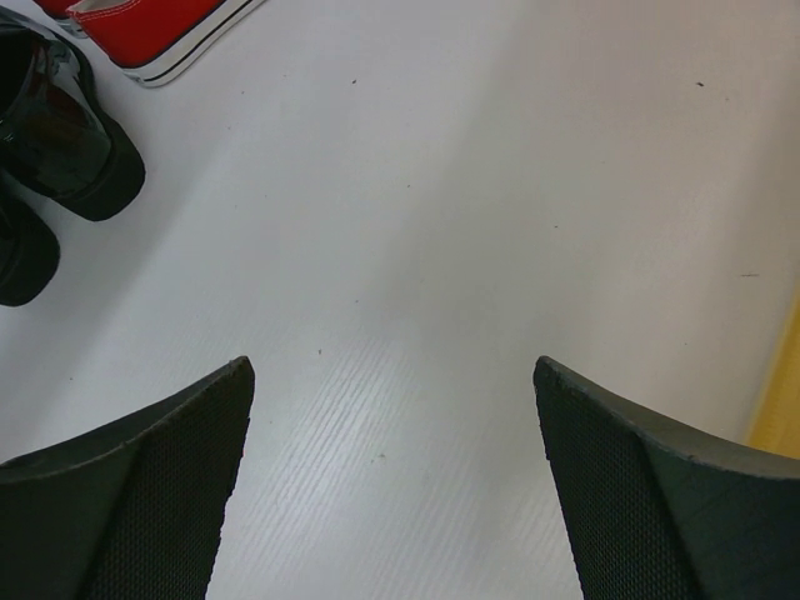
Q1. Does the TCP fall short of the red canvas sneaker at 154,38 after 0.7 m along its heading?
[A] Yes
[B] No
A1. B

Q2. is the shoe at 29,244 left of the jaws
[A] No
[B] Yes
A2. B

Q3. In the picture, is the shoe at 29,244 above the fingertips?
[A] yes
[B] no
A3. A

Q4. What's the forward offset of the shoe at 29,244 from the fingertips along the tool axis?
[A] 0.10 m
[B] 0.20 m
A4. B

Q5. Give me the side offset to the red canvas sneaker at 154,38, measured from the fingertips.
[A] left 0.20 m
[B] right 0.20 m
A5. A

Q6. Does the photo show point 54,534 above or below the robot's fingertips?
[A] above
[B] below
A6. B

